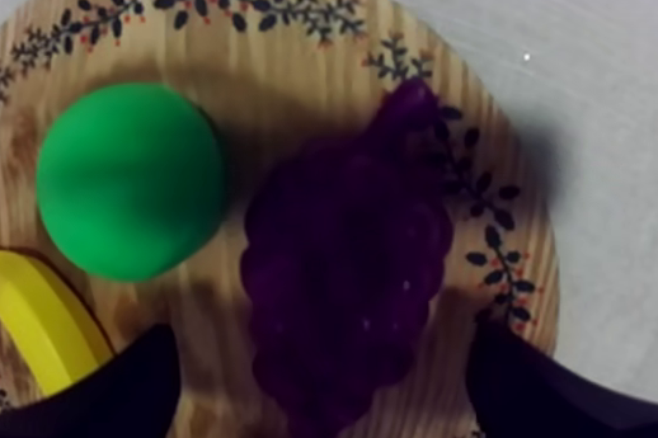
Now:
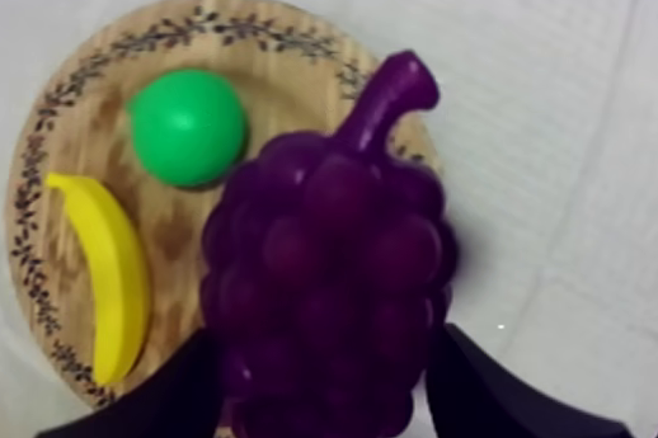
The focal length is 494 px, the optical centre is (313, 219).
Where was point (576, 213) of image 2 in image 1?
out of view
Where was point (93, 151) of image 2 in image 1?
[16, 208]
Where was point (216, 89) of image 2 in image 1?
[166, 118]
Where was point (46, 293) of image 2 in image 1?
[3, 392]
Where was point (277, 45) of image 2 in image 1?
[263, 18]
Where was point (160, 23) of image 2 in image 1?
[75, 7]
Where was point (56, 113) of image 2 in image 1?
out of view
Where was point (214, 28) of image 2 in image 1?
[154, 3]
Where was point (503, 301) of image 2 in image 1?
[616, 369]
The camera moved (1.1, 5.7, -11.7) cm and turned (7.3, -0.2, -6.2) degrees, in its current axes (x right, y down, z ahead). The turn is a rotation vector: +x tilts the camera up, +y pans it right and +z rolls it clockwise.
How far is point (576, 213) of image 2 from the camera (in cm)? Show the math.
Match in image 1: out of view, so can't triangulate
Estimated depth ~ 28.3 cm
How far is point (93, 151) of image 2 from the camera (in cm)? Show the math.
Match in image 1: (16, 208)
Lens distortion: too large to triangulate
Estimated depth ~ 33.3 cm
